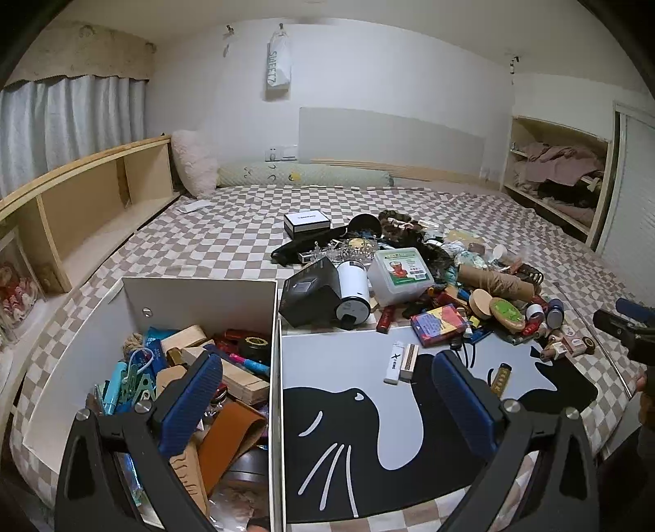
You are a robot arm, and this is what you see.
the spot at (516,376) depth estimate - 317 mm
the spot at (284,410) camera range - 294 mm
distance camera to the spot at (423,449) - 241 mm
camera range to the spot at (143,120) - 912 mm
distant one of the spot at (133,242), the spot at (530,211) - the spot at (530,211)
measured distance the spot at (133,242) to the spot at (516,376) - 998 mm
